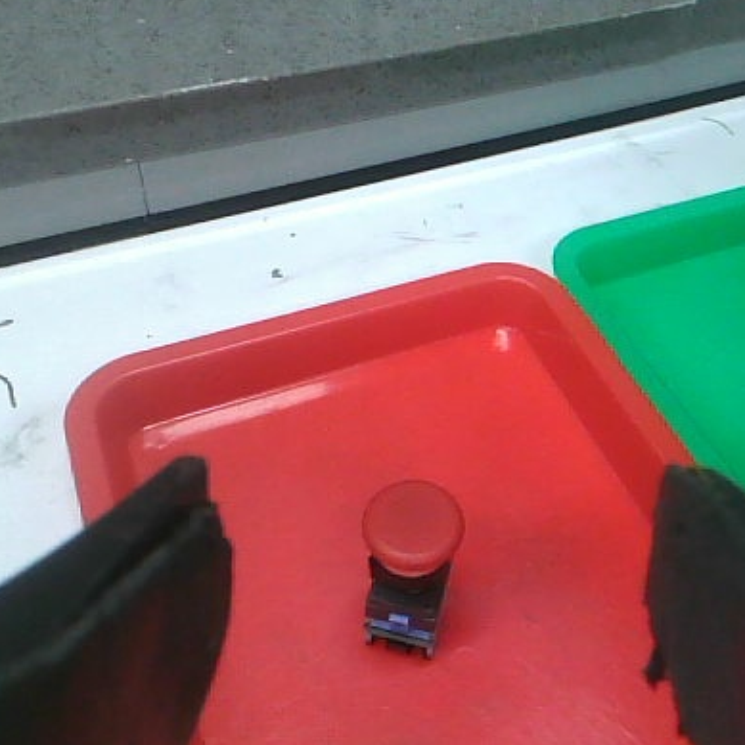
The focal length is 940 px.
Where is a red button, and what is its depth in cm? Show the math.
Location: (414, 518)
Edge pixels: (378, 492), (446, 560)
Apparent size = √((446 - 378)² + (560 - 492)²) = 96 px
True size ≈ 3.6 cm
Distance = focal length × true size / apparent size = 940 × 3.6 / 96 = 35.2 cm
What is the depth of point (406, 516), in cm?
34.9
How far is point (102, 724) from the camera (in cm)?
8.1
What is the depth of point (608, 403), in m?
0.465
